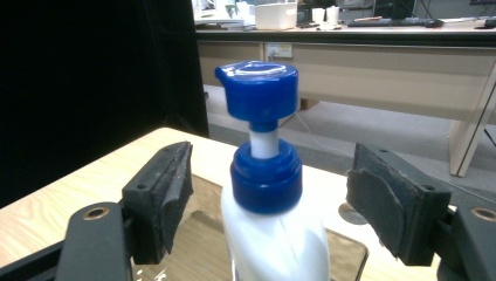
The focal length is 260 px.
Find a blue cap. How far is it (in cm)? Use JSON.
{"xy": [259, 82], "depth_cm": 9.5}
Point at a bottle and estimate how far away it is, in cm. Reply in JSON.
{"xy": [274, 231], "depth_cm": 11.6}
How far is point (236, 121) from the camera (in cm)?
215.9
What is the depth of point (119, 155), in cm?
59.6
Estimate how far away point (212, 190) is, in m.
0.367
